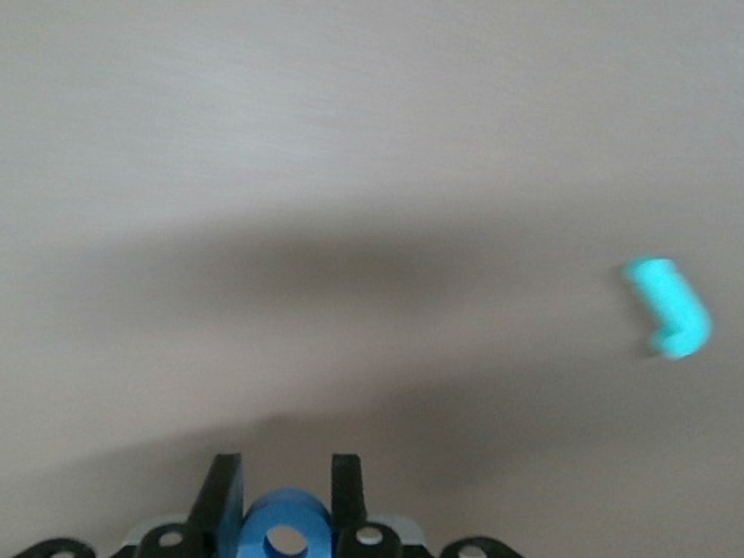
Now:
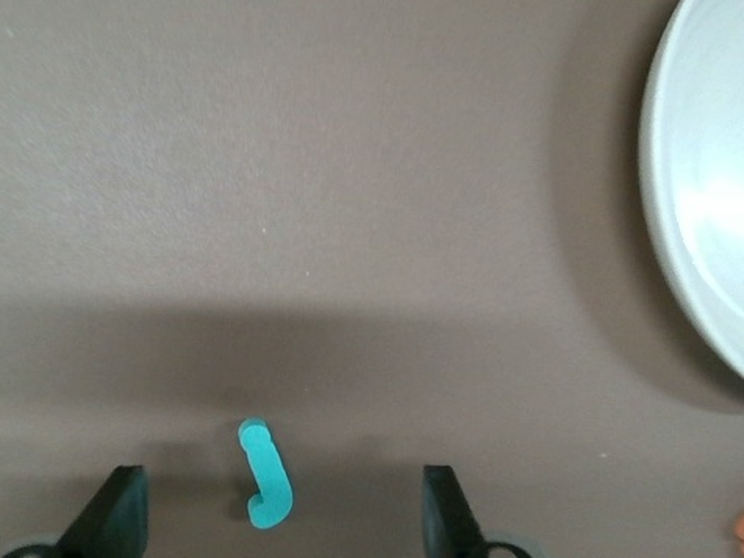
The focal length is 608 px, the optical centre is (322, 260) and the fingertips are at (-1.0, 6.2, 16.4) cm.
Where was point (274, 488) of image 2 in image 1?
[686, 317]
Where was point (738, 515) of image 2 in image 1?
out of view
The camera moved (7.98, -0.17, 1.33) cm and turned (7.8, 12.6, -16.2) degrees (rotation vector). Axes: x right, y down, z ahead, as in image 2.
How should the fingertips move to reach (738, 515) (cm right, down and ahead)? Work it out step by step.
In image 1: out of view, so can't triangulate
Depth by eye ~ 24.7 cm
Right of the camera ~ 17.1 cm
Down from the camera ~ 10.5 cm
From the fingertips = (right, down, depth) - fingertips = (17.1, 10.5, 24.7) - (-1.0, 6.2, 16.4) = (18.1, 4.3, 8.3) cm
If I closed now, would that point be between the fingertips? no
